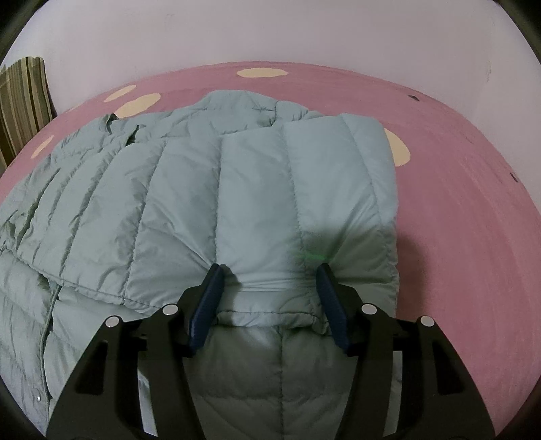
### Let me know the depth of the spot at (197, 115). Tell me briefly.
8.3 inches.

### For my depth test, please say which of the spot at (308, 278) and the spot at (346, 322) is the farther object. Tell me briefly.
Probably the spot at (308, 278).

### Distance of the spot at (312, 212) from the lens? Tell me briefly.
It's about 5.1 inches away.

### distance from camera to the spot at (208, 201)? Tell me briefly.
It's about 5.4 inches away.

### How far back from the lens is the spot at (331, 233)? Tell me briefly.
The depth is 4.8 inches.

### What's the camera depth reading for the spot at (301, 228)? Tell me briefly.
4.9 inches from the camera.

